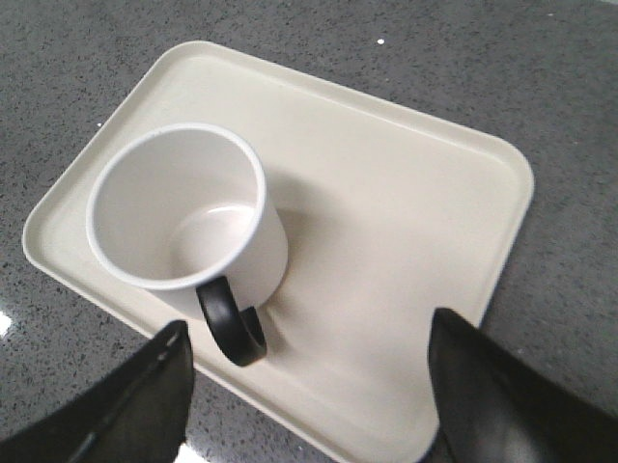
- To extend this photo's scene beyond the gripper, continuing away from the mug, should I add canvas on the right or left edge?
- Right
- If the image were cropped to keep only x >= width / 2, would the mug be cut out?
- Yes
